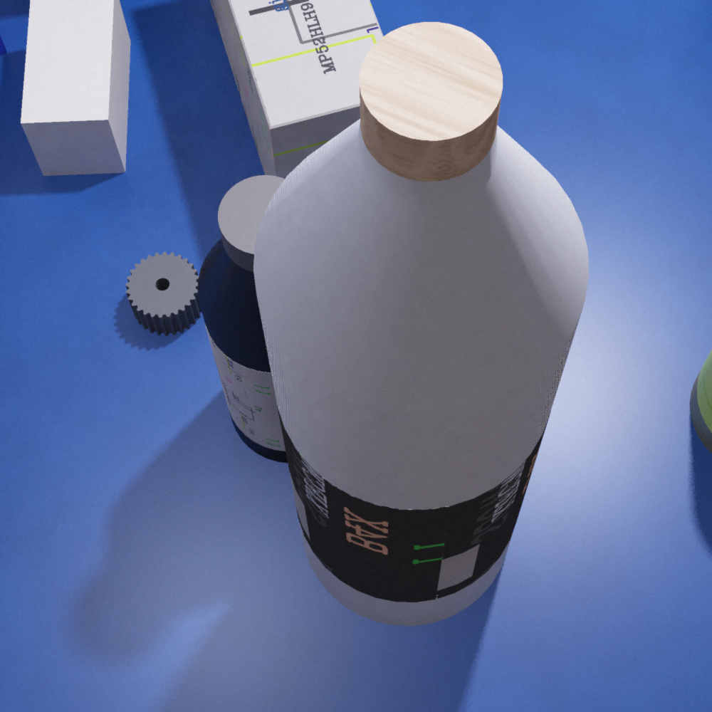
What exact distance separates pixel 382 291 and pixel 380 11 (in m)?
0.39

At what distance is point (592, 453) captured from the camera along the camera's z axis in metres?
0.57

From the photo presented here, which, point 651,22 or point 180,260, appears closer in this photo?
point 180,260

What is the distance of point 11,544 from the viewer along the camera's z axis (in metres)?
0.56

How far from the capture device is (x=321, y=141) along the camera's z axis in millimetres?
559

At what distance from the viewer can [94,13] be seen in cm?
62.0

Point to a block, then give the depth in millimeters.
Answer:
(77, 86), 604 millimeters

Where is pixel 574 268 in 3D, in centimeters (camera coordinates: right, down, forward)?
(5.5, -2.2, 33.9)

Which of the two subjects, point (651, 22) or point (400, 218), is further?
point (651, 22)

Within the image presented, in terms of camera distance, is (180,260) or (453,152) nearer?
(453,152)

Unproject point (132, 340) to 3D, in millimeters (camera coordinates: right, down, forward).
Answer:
(-100, -7, 600)

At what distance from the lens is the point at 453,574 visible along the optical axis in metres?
0.48

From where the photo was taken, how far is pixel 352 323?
32.1cm

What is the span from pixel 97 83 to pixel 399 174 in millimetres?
350

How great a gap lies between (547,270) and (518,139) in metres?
0.33

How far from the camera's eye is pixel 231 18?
1.902ft

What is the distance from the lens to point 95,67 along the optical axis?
23.93 inches

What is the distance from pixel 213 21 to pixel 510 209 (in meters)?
0.40
